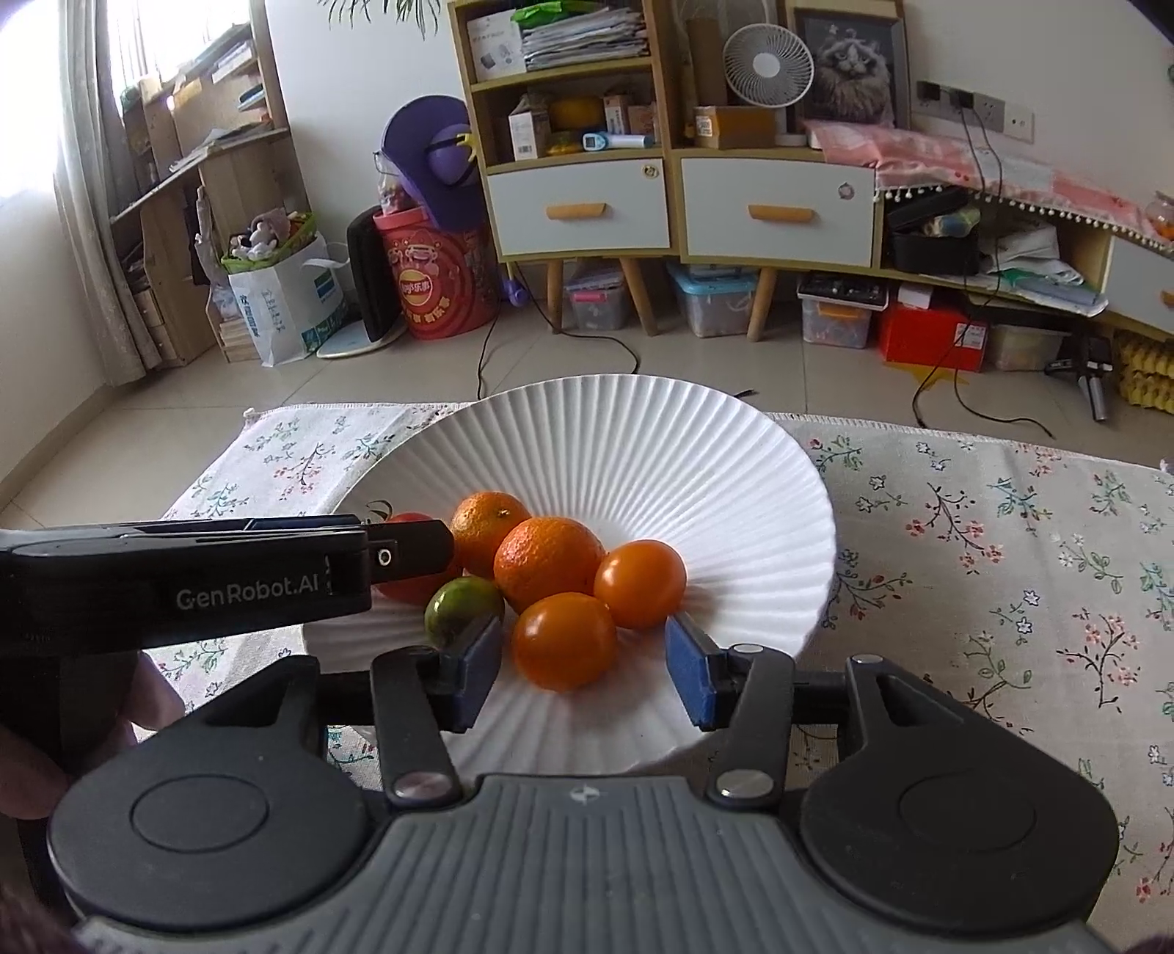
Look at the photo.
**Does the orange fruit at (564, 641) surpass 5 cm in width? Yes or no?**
No.

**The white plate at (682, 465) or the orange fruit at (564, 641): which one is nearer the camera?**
The orange fruit.

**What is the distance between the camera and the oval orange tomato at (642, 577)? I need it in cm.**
Roughly 17.9 cm.

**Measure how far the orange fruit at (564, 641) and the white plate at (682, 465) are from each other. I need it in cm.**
Roughly 11.2 cm.

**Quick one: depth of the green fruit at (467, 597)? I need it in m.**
Roughly 0.181 m.

